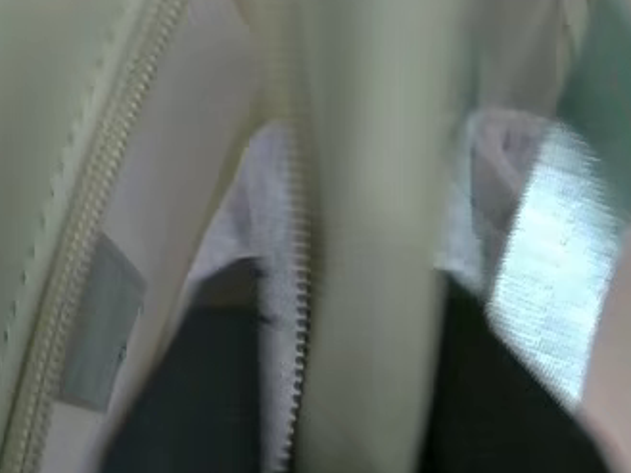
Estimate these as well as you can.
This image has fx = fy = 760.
The z-distance from the camera to the spot at 117,45 is eight centimetres.
The z-distance from the camera to the spot at 580,445 is six centimetres.
The z-distance from the camera to the spot at 376,431 is six centimetres.
